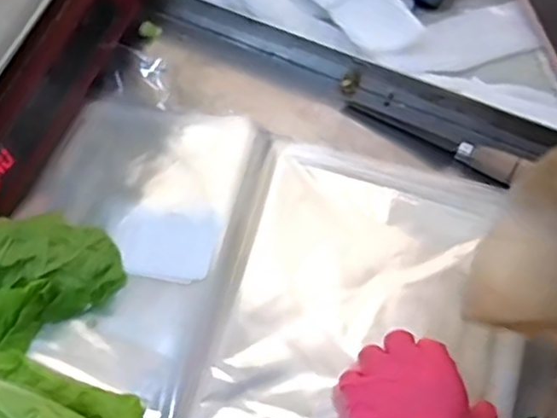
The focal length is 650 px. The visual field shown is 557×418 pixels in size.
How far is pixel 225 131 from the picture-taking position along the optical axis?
55.8cm

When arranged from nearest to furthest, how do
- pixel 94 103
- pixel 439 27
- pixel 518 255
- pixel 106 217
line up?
pixel 518 255
pixel 106 217
pixel 94 103
pixel 439 27

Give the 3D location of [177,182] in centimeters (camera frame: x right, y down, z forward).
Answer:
(-8.6, -2.1, 54.4)

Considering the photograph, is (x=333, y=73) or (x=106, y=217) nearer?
(x=106, y=217)

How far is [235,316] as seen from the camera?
51.2 cm

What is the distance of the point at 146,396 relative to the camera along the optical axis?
1.522ft

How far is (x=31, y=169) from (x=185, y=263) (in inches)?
6.76

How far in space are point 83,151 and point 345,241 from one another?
0.800 ft

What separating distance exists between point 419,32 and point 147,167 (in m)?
0.283

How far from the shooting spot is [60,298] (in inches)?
19.30

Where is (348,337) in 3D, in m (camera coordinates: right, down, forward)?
(0.056, 0.106, 0.523)

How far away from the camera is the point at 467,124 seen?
606mm

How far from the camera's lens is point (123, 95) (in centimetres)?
60.4

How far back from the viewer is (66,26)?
554 millimetres

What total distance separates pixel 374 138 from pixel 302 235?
128 millimetres

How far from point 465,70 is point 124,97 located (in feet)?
1.076

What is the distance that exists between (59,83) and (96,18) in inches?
2.71

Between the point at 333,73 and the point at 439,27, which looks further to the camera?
the point at 439,27

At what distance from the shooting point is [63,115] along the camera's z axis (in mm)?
574

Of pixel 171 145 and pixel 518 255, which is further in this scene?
pixel 171 145

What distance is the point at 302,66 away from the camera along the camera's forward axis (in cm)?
63.1

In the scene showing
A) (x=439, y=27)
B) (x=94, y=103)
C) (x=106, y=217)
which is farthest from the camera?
(x=439, y=27)

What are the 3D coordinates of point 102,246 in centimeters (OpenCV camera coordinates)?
(-14.2, 3.1, 51.3)
